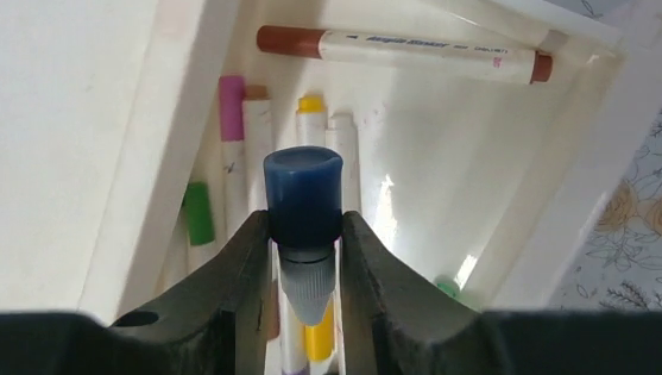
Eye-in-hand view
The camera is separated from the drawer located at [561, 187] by 159 mm.
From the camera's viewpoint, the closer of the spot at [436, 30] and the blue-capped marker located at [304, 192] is the blue-capped marker located at [304, 192].
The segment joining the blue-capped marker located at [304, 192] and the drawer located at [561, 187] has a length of 83 mm.
